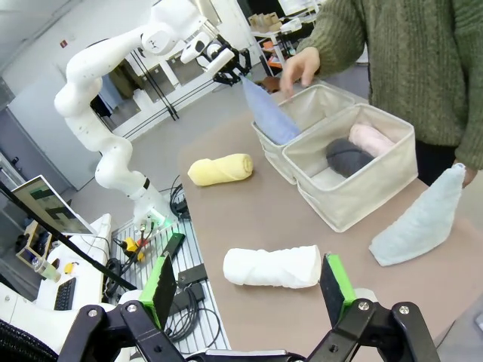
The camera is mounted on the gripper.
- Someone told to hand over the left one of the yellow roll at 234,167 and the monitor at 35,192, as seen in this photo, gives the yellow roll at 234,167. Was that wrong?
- yes
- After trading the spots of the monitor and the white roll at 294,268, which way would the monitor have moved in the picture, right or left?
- right
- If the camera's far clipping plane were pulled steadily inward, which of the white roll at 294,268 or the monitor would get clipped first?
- the monitor
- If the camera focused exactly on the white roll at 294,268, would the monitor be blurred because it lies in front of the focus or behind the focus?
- behind the focus
